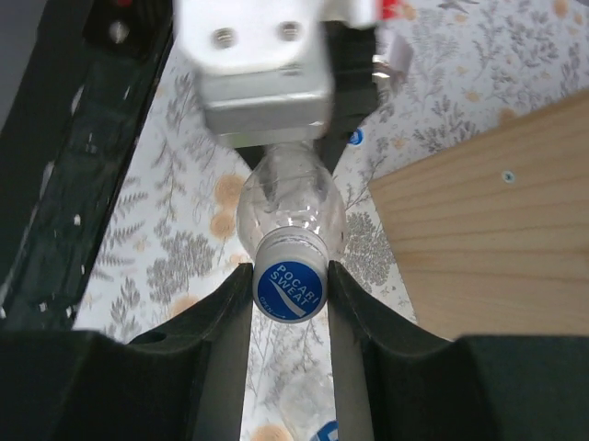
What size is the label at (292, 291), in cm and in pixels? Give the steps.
Actual size ≈ 2.5 cm
Endpoints: (257, 291), (322, 291)
Size in the image = 322 − 257 = 65 px
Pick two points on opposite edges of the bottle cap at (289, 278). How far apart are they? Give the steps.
Actual size ≈ 3.9 cm
Endpoints: (288, 323), (292, 227)
Size in the image = √((292 − 288)² + (323 − 227)²) = 96 px
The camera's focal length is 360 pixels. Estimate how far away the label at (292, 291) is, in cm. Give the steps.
Depth = focal length × actual size ÷ size in the image = 360 × 2.5 ÷ 65 = 13.8 cm
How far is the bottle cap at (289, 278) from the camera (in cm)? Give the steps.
Depth = focal length × actual size ÷ size in the image = 360 × 3.9 ÷ 96 = 14.6 cm
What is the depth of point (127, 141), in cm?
39.8
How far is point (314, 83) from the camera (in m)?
0.108
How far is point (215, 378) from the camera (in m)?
0.076
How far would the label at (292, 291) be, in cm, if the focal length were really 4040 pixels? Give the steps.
Depth = focal length × actual size ÷ size in the image = 4040 × 2.5 ÷ 65 = 155.4 cm
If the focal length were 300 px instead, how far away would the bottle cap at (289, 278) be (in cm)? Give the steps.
Depth = focal length × actual size ÷ size in the image = 300 × 3.9 ÷ 96 = 12.2 cm
